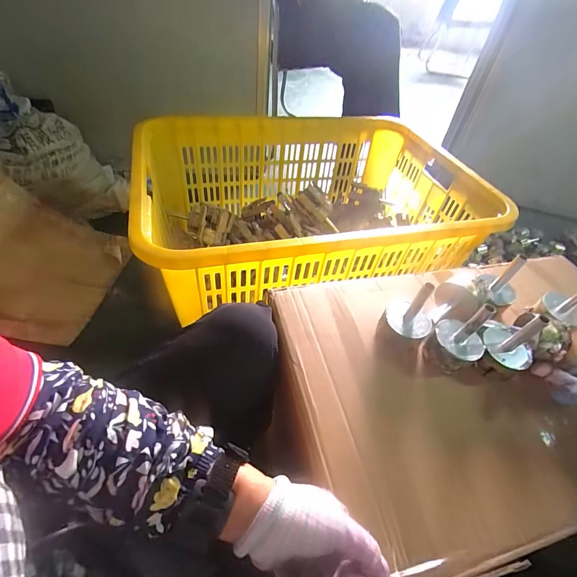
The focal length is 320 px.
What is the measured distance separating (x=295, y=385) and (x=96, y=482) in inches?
9.01

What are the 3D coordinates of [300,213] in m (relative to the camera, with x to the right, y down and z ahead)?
(0.035, -0.223, 0.958)

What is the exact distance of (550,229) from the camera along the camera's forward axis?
130.9 cm

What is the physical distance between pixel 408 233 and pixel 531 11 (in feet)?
3.769

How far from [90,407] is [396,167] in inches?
43.17

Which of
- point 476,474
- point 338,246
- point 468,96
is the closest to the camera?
point 476,474

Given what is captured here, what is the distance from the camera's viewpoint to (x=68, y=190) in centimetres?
103.3

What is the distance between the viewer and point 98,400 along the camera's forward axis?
0.271 metres

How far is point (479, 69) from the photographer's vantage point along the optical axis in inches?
52.63

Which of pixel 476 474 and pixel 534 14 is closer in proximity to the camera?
pixel 476 474

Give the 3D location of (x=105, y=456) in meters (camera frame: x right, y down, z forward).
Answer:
(-0.143, 0.131, 0.253)

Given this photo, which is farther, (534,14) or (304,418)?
(534,14)

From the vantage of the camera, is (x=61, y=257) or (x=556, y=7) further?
(x=556, y=7)

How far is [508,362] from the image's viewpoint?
403 millimetres

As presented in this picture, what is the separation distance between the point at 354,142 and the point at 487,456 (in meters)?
0.953

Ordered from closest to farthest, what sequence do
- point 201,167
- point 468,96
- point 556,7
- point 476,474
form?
point 476,474 → point 201,167 → point 556,7 → point 468,96

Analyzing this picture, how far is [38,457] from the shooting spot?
23.5cm

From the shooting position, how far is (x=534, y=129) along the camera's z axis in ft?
4.552

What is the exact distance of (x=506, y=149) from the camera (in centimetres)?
147.9

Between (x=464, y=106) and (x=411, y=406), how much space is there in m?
1.566

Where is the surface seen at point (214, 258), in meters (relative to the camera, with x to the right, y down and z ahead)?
(-0.120, -0.048, 0.522)

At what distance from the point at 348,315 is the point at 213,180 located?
28.50 inches

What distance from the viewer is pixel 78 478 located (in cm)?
24.9
